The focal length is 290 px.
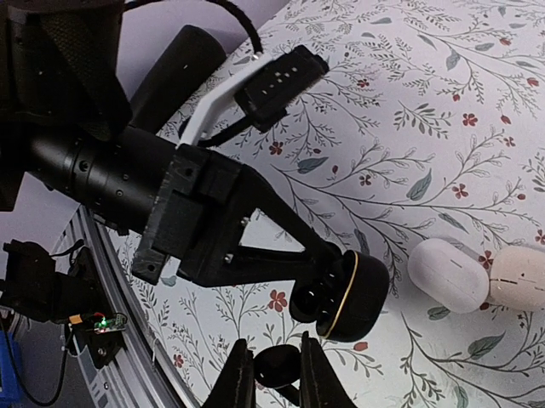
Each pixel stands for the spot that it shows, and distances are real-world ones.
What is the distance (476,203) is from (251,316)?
0.717ft

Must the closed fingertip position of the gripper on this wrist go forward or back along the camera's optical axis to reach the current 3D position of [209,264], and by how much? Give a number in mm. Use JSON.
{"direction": "forward", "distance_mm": 49}

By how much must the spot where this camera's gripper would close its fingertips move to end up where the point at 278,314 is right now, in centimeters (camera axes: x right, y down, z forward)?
(0.3, 4.4, 14.5)

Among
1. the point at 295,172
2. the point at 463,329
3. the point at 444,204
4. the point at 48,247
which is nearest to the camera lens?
the point at 463,329

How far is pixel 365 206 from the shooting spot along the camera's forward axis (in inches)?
9.64

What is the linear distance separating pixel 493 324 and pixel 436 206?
0.107 metres

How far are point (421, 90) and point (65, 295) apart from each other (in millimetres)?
485

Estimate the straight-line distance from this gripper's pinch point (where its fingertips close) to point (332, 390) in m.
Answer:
0.036

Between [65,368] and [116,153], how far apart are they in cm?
42.0

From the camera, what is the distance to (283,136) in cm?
32.2

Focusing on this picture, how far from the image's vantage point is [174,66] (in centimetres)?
41.0

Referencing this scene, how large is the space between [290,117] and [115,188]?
0.237 metres

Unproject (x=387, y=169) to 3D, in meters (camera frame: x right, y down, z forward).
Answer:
(0.103, -0.030, 0.249)

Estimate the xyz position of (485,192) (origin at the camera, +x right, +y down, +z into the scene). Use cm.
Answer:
(17.8, -0.8, 19.9)

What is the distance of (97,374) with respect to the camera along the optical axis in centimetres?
29.3

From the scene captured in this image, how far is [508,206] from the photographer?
0.607ft

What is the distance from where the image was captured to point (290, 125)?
323mm

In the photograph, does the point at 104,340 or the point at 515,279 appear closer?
the point at 515,279

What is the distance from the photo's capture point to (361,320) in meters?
0.145

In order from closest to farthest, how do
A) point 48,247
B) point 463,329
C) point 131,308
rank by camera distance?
point 463,329 → point 131,308 → point 48,247

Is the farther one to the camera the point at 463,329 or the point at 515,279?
the point at 463,329

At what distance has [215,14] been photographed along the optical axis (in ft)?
1.521

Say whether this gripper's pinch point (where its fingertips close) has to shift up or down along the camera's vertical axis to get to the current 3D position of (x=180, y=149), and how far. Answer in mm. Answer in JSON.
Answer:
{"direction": "up", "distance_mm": 74}

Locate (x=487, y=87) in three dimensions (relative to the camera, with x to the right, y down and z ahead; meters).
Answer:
(0.225, -0.121, 0.231)

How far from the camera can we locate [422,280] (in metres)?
0.182

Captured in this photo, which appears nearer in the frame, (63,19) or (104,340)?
(63,19)

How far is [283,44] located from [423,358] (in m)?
0.437
